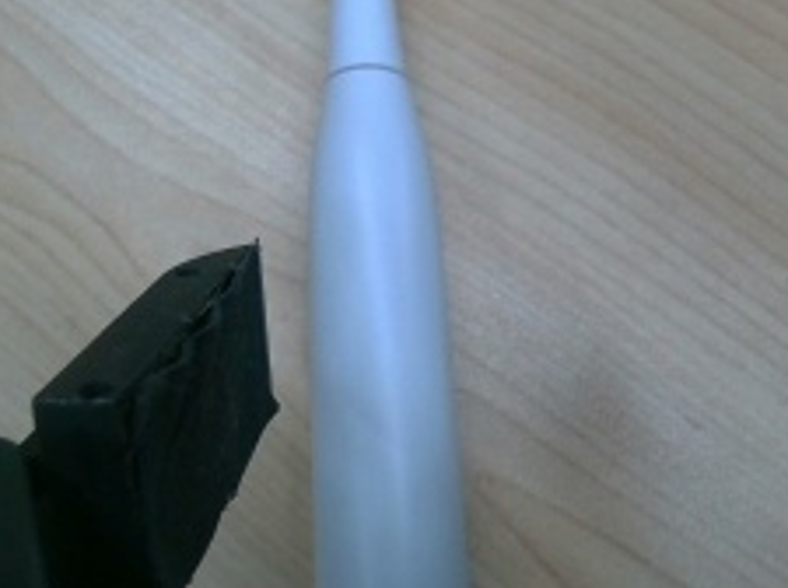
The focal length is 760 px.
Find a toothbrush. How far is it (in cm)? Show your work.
Position in the image: (379, 348)
Edge pixels: (312, 243), (438, 240)
Apparent size = √((438 - 312)² + (243 - 240)²) = 126 px
True size ≈ 2.3 cm
Distance = focal length · true size / apparent size = 760 · 2.3 / 126 = 13.9 cm
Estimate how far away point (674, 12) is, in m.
0.17
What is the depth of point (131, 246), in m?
0.15
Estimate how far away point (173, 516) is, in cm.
7.0
